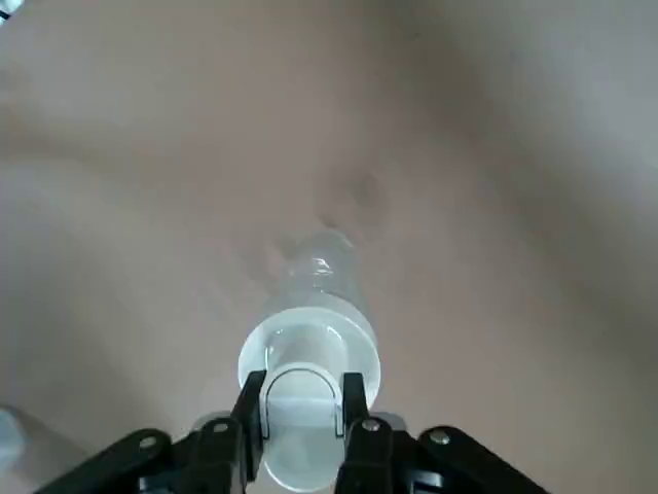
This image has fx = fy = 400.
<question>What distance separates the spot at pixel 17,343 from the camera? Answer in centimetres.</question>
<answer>That's 48.4 centimetres.</answer>
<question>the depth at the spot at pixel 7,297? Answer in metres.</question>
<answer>It's about 0.476 metres away.</answer>
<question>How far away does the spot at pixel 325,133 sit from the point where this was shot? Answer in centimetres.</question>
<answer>The camera is 43.2 centimetres from the spot at pixel 325,133.</answer>
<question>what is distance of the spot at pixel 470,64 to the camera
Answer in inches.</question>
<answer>It's about 16.3 inches away.</answer>
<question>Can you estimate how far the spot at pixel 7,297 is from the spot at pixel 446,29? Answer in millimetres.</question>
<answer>approx 590 millimetres</answer>
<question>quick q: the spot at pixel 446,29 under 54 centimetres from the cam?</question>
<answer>yes</answer>
